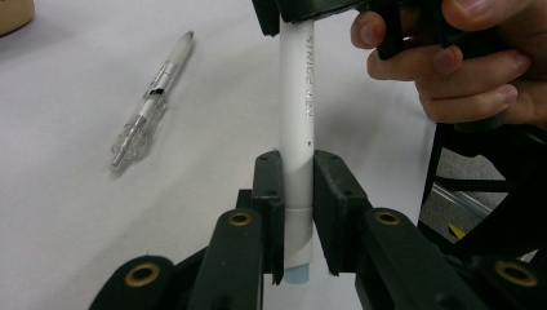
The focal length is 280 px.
To grasp the slim white plastic pen barrel @ <297, 147>, what opening width is needed (centimetres)? Just the number.
1.0

What's the biggest dimension of the slim white plastic pen barrel @ <297, 147> (centimetres)? Just the number.
8.1

From where this photo was taken, how far away is the slim white plastic pen barrel @ <297, 147> (centimetres)? Just the number.
8.6

